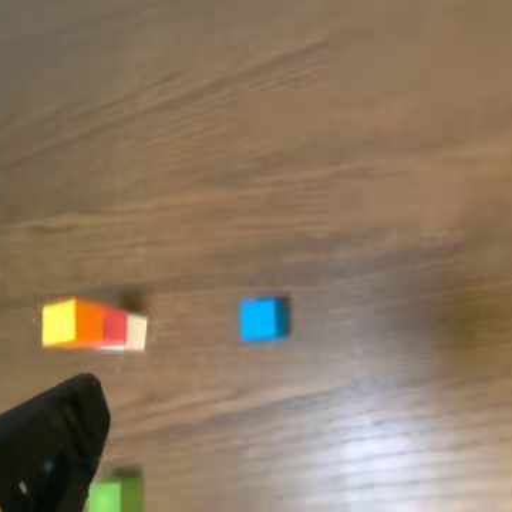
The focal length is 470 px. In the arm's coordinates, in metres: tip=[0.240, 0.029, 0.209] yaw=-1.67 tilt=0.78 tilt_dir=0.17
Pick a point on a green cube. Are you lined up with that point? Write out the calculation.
Green cube: pixel (115, 492)
Spot straight below the gripper: (414, 389)
Error right in the picture ~ -0.216 m
Error up in the picture ~ -0.079 m
Picture right, in the arm's axes = (cos(yaw), sin(yaw)) = (cos(-1.67), sin(-1.67)) = (-0.099, -0.995)
Picture up, in the arm's axes = (-sin(yaw), cos(yaw)) = (0.995, -0.099)
Move = error right * picture right + error up * picture up = -0.216 * (-0.099, -0.995) + (-0.079) * (0.995, -0.099) = (-0.057, 0.223) m
Goal = tip + move = (0.240, 0.029) + (-0.057, 0.223) = (0.183, 0.252) m
Distance to move = sqrt((-0.057)**2 + 0.223**2) = 0.230 m
Lined up (within 0.02 m)? 0.230 >= 0.02, so no
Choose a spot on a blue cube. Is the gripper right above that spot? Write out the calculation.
Blue cube: pixel (263, 310)
Spot straight below the gripper: (414, 389)
Error right in the picture ~ -0.099 m
Error up in the picture ~ 0.050 m
Picture right, in the arm's axes = (cos(yaw), sin(yaw)) = (cos(-1.67), sin(-1.67)) = (-0.099, -0.995)
Picture up, in the arm's axes = (-sin(yaw), cos(yaw)) = (0.995, -0.099)
Move = error right * picture right + error up * picture up = -0.099 * (-0.099, -0.995) + 0.050 * (0.995, -0.099) = (0.060, 0.094) m
Goal = tip + move = (0.240, 0.029) + (0.060, 0.094) = (0.300, 0.123) m
Distance to move = sqrt(0.060**2 + 0.094**2) = 0.112 m
Lined up (within 0.02 m)? 0.112 >= 0.02, so no
